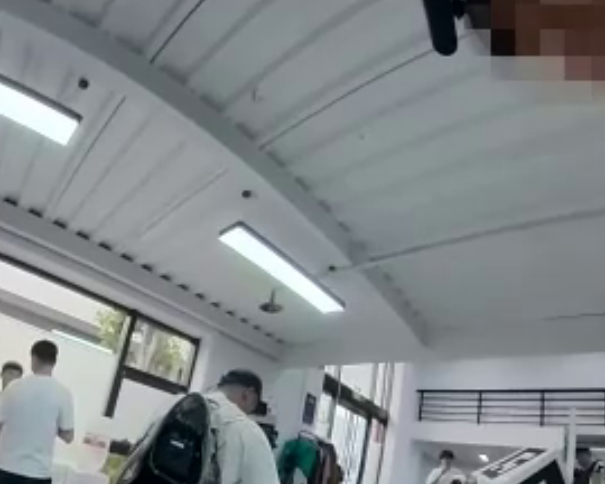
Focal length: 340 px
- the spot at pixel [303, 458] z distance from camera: 4.026 meters.
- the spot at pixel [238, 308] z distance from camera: 3.922 meters.
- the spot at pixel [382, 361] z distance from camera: 3.891 meters.
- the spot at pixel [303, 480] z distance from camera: 3.846 meters.
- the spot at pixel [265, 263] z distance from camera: 2.363 meters.
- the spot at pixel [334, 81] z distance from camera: 1.748 meters.
